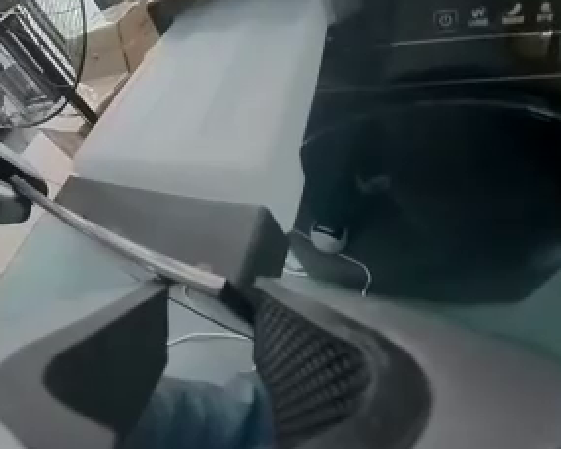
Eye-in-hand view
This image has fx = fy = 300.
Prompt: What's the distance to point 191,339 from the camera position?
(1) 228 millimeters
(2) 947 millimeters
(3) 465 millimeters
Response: 2

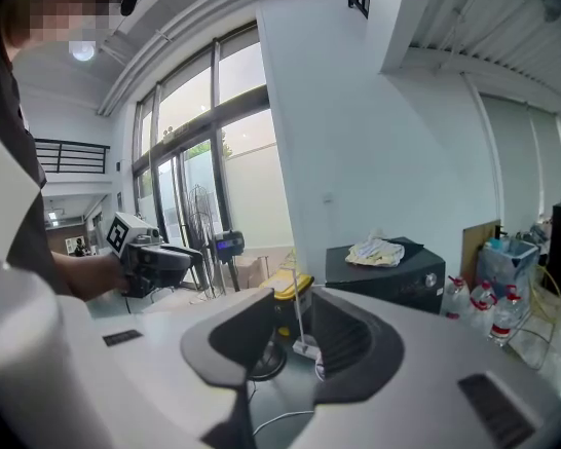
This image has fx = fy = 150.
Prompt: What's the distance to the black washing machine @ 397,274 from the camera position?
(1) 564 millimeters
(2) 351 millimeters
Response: 1

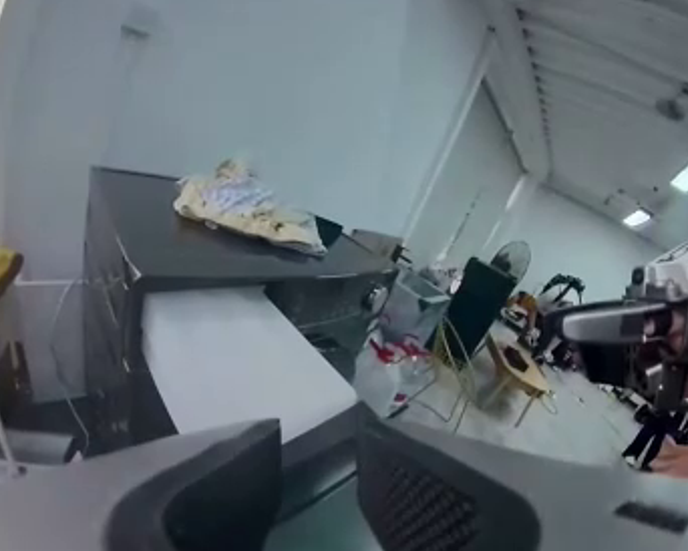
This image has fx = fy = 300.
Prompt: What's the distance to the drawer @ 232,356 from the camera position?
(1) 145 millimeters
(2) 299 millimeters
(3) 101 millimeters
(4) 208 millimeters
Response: 2

